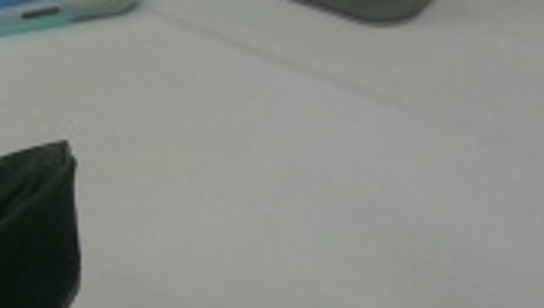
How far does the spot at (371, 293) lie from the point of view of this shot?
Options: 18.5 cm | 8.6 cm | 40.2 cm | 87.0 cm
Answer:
18.5 cm
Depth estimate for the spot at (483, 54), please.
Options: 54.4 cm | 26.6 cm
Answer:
26.6 cm
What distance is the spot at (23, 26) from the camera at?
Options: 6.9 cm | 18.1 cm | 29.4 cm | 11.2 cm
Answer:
29.4 cm
